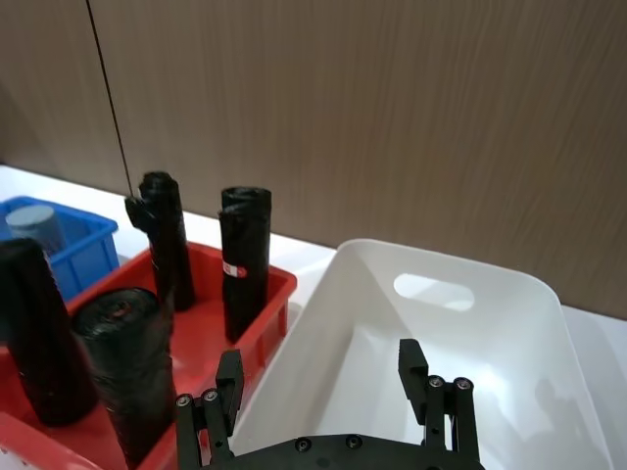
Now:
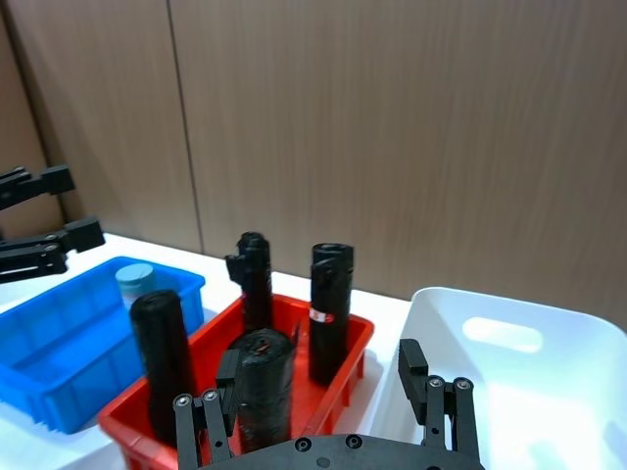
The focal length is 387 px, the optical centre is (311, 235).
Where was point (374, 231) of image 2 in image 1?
[313, 175]
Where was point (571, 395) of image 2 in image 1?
[499, 355]
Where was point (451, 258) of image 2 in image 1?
[393, 207]
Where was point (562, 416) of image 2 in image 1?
[487, 376]
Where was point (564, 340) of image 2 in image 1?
[497, 299]
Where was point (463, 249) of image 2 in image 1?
[407, 197]
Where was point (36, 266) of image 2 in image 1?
out of view
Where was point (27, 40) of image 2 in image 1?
out of view
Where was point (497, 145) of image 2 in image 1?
[447, 79]
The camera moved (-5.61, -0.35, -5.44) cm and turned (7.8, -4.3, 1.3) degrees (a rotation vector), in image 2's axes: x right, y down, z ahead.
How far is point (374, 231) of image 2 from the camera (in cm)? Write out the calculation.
Match in image 1: (313, 175)
Lens distortion: small
Corrected for the turn = (313, 175) rotated by (-7.8, 4.3, -1.3) degrees = (341, 228)
Shift in x = 341 - 374 = -33 px
Pixels from centre = 341 - 311 = 30 px
Depth = (focal length * move right - pixels from centre * move ahead) / shift = (387 * (-5.61) - 30 * (-5.44)) / (-33) = (-2171.07 - (-163.2)) / (-33) = -2007.87 / (-33) = 60.8 cm
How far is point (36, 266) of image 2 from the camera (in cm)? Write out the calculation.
Match in image 1: out of view, so can't triangulate
Depth by eye: about 21.1 cm
